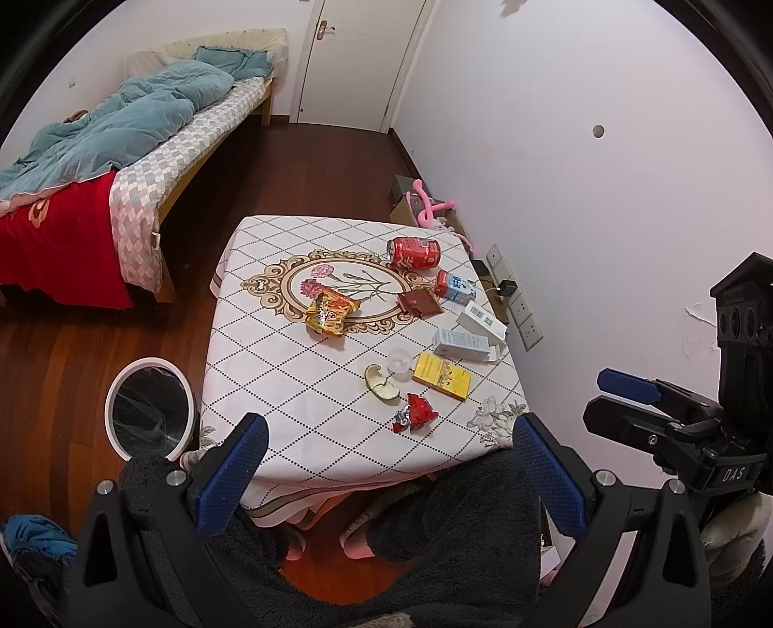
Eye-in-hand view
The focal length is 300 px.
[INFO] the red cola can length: 11 cm
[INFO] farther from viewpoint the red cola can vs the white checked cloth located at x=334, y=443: the red cola can
